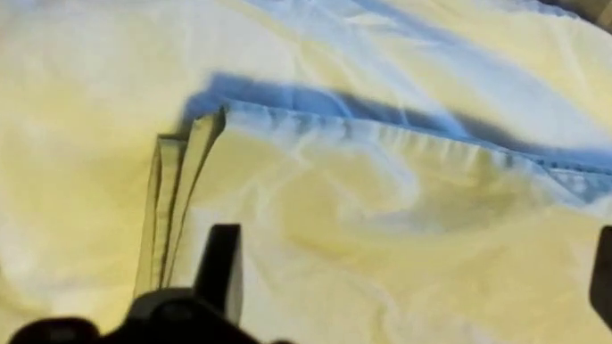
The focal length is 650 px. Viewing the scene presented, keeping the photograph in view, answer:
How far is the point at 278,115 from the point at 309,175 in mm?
34

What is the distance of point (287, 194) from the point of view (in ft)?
1.004

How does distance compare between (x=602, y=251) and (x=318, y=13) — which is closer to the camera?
(x=602, y=251)

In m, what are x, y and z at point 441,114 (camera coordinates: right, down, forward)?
(0.072, -0.031, 0.350)

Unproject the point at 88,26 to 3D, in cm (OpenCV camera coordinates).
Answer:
(-8.9, -6.0, 26.8)

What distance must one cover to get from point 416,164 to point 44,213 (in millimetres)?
176

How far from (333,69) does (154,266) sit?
5.02 inches

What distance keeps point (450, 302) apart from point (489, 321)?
0.029 m

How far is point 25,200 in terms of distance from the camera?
28.3 cm

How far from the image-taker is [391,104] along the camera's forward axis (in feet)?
1.099

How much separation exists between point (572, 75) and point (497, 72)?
0.056m

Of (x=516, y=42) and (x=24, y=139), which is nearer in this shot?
(x=24, y=139)

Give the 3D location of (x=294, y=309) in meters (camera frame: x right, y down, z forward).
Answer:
(-0.006, 0.072, 0.339)

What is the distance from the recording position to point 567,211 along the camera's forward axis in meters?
0.342

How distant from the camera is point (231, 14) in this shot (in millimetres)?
291

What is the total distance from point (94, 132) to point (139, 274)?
0.233 ft

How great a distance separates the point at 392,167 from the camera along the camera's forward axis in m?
0.318

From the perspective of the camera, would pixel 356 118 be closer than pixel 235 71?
No

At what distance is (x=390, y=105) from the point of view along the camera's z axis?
0.335m

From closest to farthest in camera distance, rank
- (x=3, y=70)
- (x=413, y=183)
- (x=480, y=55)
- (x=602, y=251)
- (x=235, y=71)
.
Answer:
1. (x=602, y=251)
2. (x=3, y=70)
3. (x=235, y=71)
4. (x=413, y=183)
5. (x=480, y=55)

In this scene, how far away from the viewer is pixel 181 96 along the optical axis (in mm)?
290

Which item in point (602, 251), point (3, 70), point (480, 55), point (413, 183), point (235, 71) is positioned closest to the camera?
point (602, 251)

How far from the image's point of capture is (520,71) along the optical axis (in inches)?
14.79
